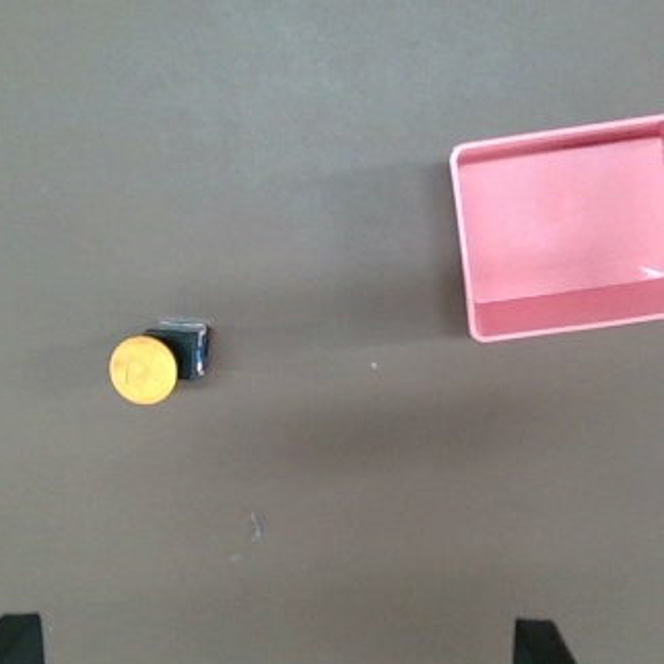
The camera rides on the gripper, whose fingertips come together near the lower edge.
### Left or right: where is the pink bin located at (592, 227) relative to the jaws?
Right.

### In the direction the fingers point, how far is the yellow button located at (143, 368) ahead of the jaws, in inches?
10 in or so.

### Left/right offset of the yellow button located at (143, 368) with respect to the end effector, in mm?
Looks like 88 mm to the left.

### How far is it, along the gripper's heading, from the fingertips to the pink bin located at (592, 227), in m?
It's 0.34 m.

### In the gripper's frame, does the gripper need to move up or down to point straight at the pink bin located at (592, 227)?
You'd move up.

